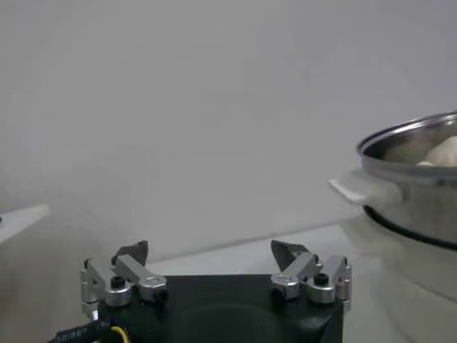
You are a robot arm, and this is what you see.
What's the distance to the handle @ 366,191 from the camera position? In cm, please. roughly 30.1 cm
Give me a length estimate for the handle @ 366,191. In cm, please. roughly 6.9 cm
